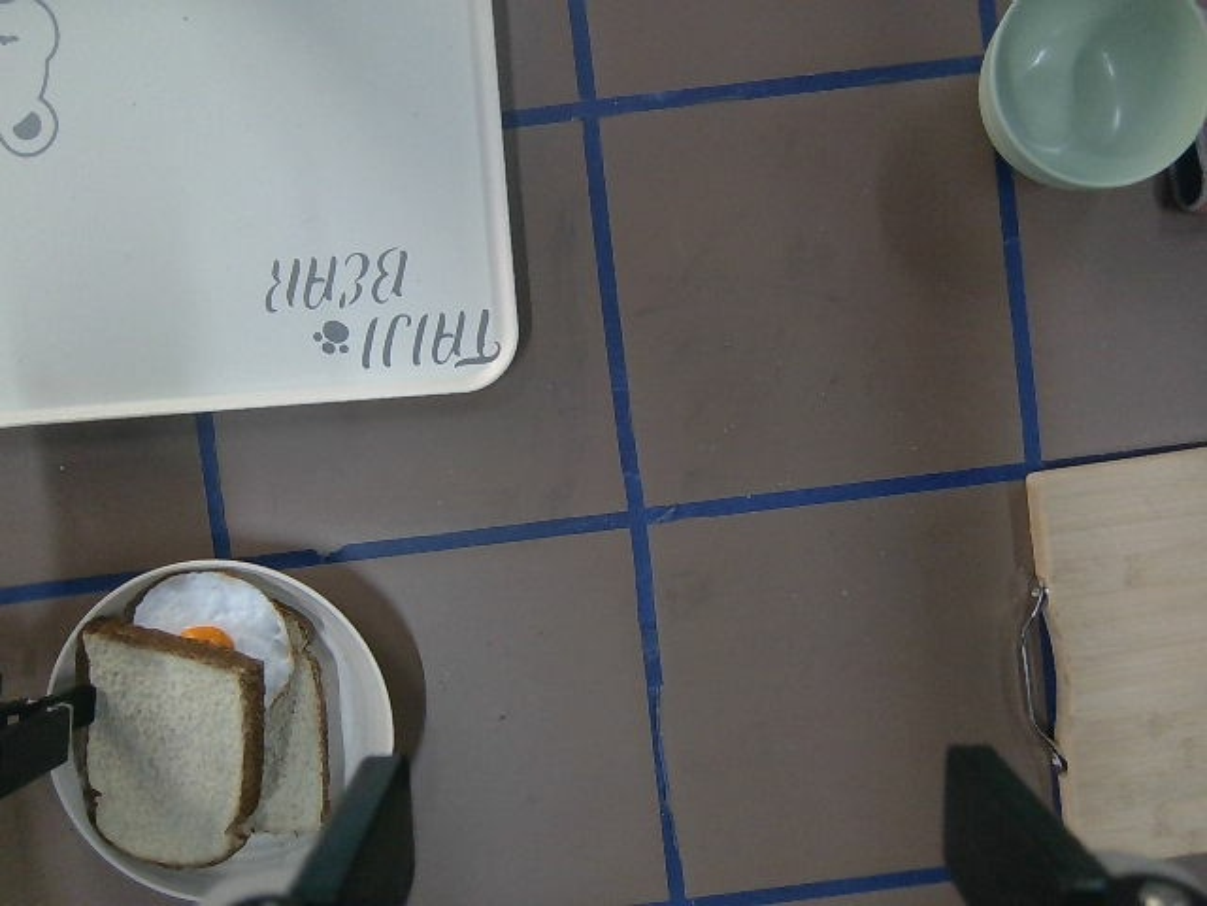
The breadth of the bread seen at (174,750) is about 10.5 centimetres.
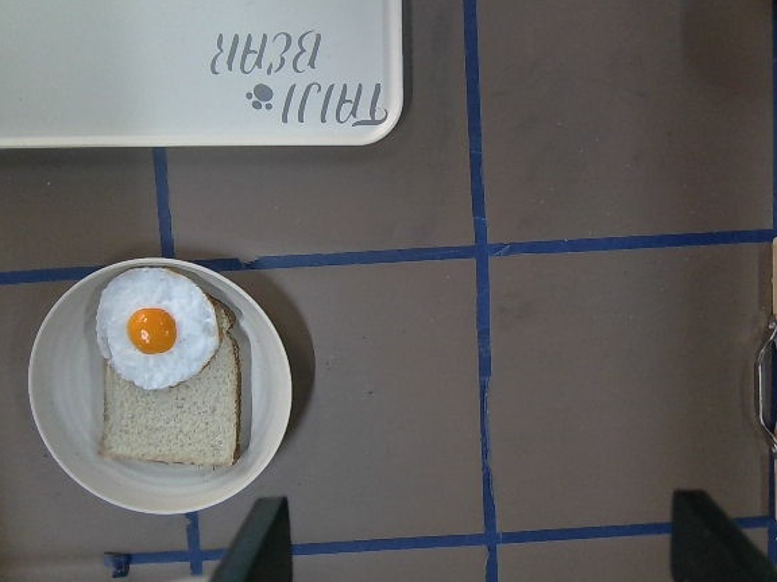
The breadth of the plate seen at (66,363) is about 19.9 centimetres.
